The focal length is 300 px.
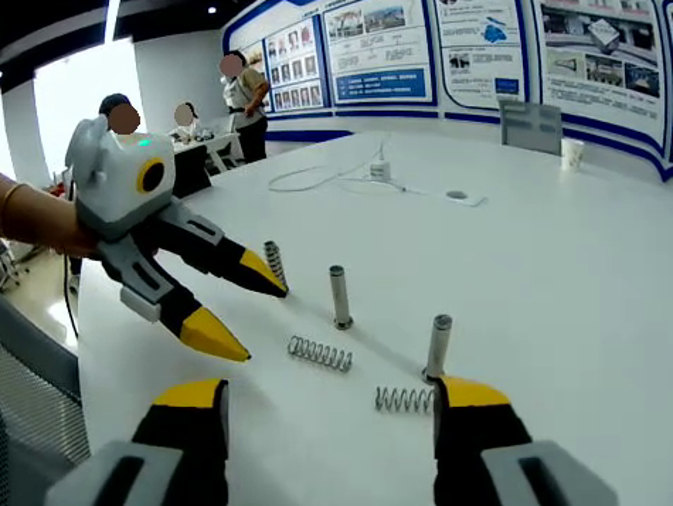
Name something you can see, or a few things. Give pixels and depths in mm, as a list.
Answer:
- spring (408,396): 182 mm

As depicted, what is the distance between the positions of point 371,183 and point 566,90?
1816 mm

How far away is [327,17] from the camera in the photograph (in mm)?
2291

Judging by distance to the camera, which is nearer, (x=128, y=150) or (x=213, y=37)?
(x=128, y=150)

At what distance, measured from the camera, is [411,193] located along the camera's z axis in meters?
0.519

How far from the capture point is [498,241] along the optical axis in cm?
34.4

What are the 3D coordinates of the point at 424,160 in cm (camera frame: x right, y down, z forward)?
(22.6, -23.5, 71.6)

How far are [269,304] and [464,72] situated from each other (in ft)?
7.394

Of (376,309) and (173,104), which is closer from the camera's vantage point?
(376,309)

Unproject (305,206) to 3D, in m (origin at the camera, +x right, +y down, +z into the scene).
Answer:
(-0.055, -0.082, 0.518)

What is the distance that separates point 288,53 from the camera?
2912 millimetres

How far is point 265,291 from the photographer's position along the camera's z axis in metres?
0.236

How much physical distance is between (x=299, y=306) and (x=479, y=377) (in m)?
0.174

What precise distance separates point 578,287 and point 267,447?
0.327 m

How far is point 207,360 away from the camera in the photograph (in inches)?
8.92

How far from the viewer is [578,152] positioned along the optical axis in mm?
557

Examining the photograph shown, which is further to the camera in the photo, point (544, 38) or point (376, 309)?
point (544, 38)

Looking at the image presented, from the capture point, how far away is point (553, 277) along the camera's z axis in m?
0.265
